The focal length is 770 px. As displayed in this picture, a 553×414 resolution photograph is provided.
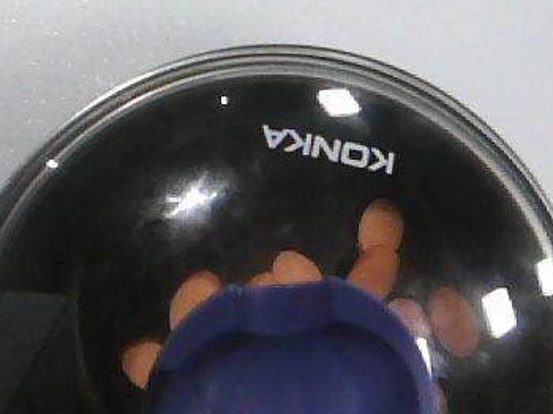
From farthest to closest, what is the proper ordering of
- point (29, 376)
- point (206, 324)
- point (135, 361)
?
1. point (135, 361)
2. point (206, 324)
3. point (29, 376)

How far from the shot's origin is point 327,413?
0.171 m

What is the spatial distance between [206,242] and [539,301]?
0.127m

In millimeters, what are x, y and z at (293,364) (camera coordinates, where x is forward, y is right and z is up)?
(170, 4, -34)

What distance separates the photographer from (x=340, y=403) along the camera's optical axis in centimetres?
17.1

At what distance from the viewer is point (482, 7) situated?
0.306 meters

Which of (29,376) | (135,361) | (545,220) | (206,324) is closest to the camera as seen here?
(29,376)

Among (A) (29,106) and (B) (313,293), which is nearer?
(B) (313,293)

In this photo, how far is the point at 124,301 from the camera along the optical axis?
11.28 inches

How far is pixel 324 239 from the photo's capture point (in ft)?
0.984

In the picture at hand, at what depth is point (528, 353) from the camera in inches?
8.52

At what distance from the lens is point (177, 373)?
16.5cm

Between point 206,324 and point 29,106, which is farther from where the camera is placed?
point 29,106

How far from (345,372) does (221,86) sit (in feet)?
0.281

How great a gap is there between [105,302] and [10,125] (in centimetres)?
7.9

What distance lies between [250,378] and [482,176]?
3.58 inches

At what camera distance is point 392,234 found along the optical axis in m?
0.296

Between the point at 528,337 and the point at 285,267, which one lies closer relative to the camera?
the point at 528,337

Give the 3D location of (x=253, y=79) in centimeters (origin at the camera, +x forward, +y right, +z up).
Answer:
(21.1, -0.6, 3.5)

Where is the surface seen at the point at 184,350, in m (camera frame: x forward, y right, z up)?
(0.165, -0.019, -0.030)

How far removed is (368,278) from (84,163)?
0.416ft

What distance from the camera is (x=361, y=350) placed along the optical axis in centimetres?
16.8

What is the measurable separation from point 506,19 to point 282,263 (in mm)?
133
